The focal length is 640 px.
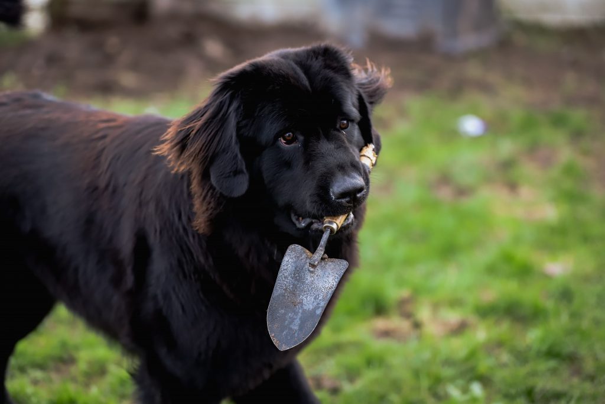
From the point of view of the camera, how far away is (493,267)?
455 centimetres

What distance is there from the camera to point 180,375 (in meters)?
2.63

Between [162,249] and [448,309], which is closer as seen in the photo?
[162,249]

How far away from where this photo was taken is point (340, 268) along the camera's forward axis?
2.50m

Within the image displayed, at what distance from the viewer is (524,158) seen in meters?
5.91

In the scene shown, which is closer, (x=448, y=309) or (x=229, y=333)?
(x=229, y=333)

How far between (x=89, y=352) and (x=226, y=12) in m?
5.58

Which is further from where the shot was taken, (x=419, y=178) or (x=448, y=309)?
(x=419, y=178)

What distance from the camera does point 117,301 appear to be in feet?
9.22

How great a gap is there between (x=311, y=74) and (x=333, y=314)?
6.82 ft

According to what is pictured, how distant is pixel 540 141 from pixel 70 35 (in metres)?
5.31

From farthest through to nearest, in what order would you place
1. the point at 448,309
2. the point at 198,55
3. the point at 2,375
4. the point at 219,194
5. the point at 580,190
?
the point at 198,55 > the point at 580,190 > the point at 448,309 > the point at 2,375 > the point at 219,194

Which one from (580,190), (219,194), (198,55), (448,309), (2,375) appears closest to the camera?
(219,194)

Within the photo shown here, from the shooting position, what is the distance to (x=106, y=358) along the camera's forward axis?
12.5 feet

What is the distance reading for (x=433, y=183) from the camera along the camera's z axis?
18.4 ft

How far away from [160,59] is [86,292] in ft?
16.1

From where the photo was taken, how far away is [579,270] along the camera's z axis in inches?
174

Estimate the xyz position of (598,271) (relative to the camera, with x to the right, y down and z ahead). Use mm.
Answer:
(2051, 479, 4441)

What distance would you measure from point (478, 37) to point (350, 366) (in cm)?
553

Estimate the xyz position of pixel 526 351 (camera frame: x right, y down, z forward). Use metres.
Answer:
(1.31, 0.87, 3.74)

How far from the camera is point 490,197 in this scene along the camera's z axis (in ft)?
17.5

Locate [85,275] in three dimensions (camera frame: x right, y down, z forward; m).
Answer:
(-0.97, 0.33, 2.87)

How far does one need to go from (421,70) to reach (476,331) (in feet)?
13.6
